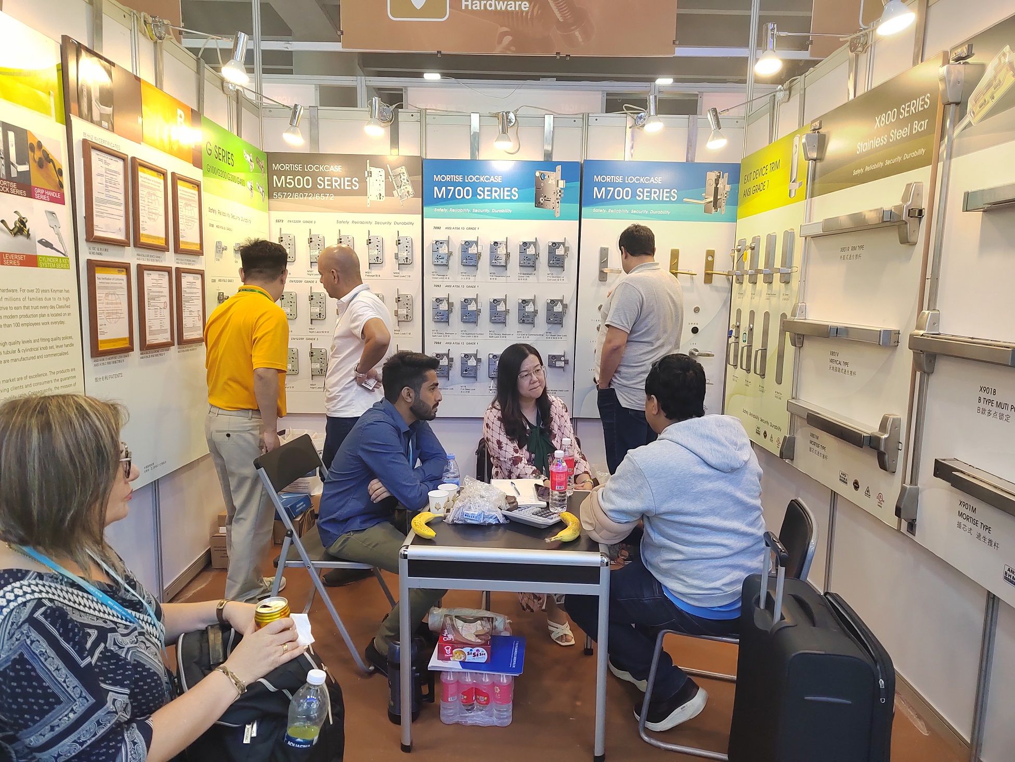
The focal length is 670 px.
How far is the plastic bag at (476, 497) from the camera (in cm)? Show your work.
Endpoints: (446, 519), (505, 519)
True span ≈ 20.3 cm
Span in the image = 505 − 446 = 59 px
Depth = focal length × true span ÷ span in the image = 670 × 20.3 ÷ 59 = 230.5 cm
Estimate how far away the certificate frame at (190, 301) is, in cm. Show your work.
Endpoints: (189, 268), (192, 343)
True span ≈ 34.8 cm
Span in the image = √((192 − 189)² + (343 − 268)²) = 75 px
Depth = focal length × true span ÷ span in the image = 670 × 34.8 ÷ 75 = 310.9 cm
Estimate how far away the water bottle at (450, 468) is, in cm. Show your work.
Endpoints: (453, 453), (447, 483)
True span ≈ 11.5 cm
Span in the image = √((453 − 447)² + (483 − 453)²) = 31 px
Depth = focal length × true span ÷ span in the image = 670 × 11.5 ÷ 31 = 248.5 cm
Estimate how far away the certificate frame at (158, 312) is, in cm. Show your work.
Endpoints: (154, 265), (157, 348)
True span ≈ 34.8 cm
Span in the image = √((157 − 154)² + (348 − 265)²) = 83 px
Depth = focal length × true span ÷ span in the image = 670 × 34.8 ÷ 83 = 280.9 cm
